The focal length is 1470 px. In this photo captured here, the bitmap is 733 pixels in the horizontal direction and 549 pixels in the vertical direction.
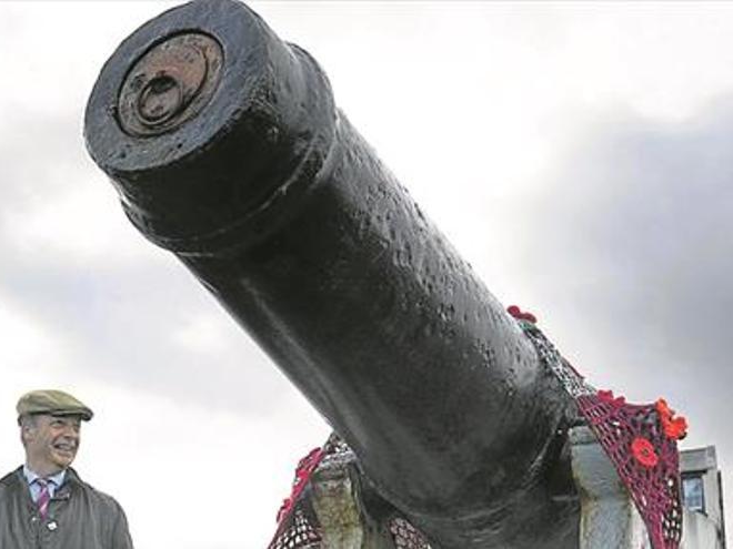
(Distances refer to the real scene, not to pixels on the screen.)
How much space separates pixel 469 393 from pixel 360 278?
812mm

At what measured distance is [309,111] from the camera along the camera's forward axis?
3.39m

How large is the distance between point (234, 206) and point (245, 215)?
4 cm

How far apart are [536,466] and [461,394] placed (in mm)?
818

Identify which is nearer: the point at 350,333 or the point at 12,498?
the point at 350,333

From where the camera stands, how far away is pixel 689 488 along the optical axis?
20.5 ft

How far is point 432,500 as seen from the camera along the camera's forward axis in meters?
4.81

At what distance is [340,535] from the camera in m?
5.51

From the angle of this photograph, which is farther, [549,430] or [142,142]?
[549,430]

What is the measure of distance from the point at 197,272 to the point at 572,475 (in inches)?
79.1

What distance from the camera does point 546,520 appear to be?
17.0 ft

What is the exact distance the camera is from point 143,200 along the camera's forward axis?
336 centimetres

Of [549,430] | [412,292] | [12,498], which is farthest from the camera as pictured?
[12,498]

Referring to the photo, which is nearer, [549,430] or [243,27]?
[243,27]

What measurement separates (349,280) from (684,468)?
3.26m

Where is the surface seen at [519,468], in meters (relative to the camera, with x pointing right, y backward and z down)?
(0.50, -4.87, 0.64)

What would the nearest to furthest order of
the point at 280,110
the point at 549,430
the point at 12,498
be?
the point at 280,110 < the point at 549,430 < the point at 12,498

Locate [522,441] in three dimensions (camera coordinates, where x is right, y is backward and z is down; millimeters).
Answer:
(514, -4860, 553)

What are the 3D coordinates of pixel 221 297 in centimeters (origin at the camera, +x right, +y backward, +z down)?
(-37, -374, 6)

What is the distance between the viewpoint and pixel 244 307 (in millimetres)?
3717

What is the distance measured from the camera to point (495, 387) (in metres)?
4.52

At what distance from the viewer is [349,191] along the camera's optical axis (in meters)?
3.58

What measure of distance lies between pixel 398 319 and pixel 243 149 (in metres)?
0.84
